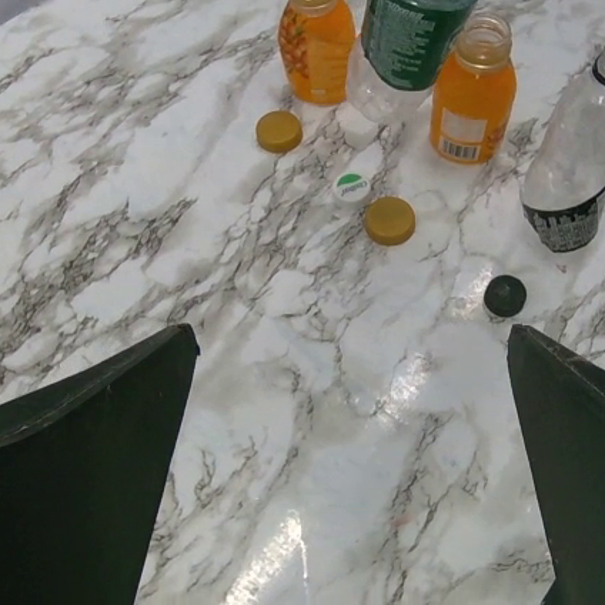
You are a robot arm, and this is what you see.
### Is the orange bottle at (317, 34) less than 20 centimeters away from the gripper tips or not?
Nope.

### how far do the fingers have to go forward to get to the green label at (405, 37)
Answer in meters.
Roughly 0.218 meters.

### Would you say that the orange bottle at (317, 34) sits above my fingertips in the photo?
Yep.

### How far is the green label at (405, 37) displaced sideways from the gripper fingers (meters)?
Right by 0.025 meters.

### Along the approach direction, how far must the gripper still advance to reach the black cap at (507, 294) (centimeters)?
Roughly 16.5 centimeters.

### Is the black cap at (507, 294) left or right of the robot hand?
Right.

